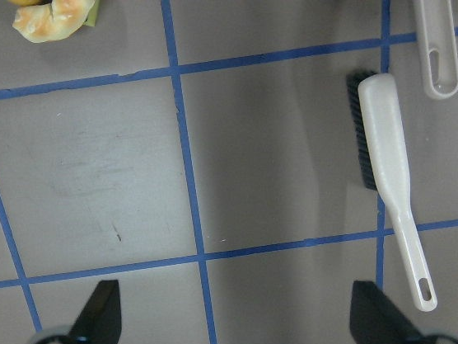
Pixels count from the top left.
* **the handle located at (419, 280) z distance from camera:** 44.1 cm
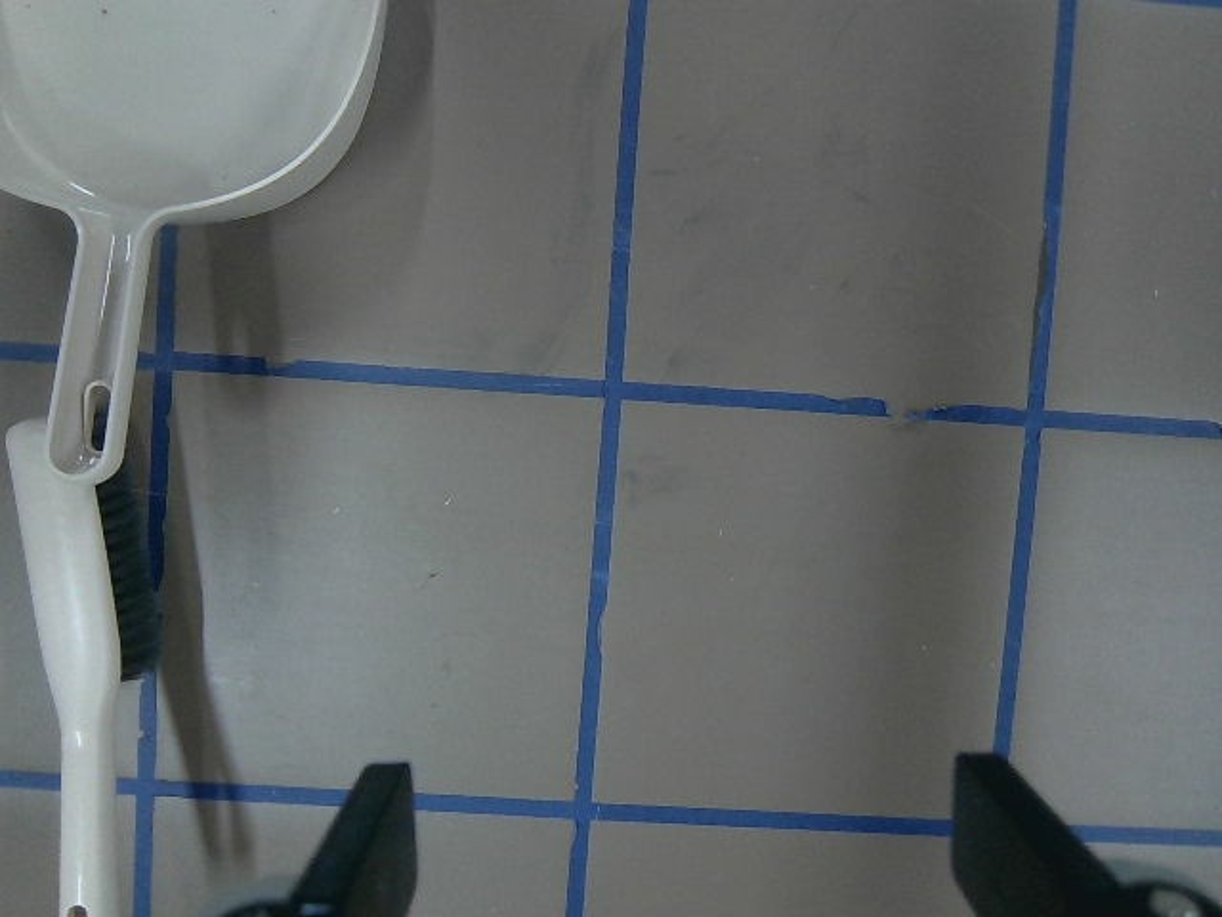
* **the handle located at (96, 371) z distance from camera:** 40.5 cm
